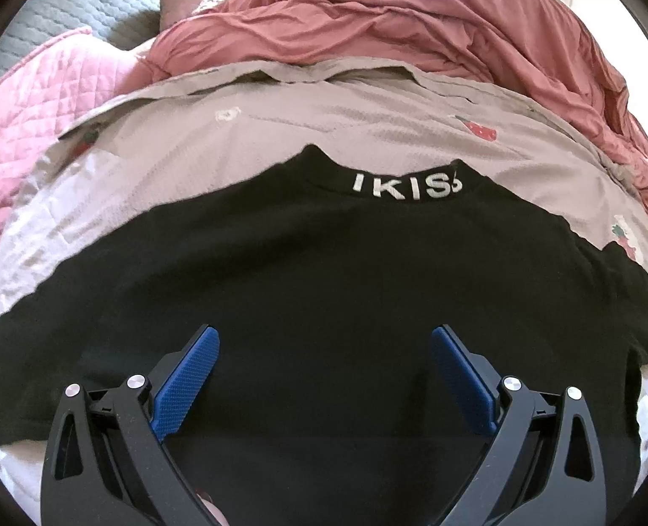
**What depth does the camera see the spot at [285, 254] at?**
144 mm

**Distance of the small black garment at [315, 283] from the lens?**
135 mm

**Depth-wise, the spot at [223, 265] or the spot at [403, 175]: which comes first?**
The spot at [223, 265]

**Tell me how far it is between the spot at [240, 338] and the small black garment at [315, 283].**
47 mm

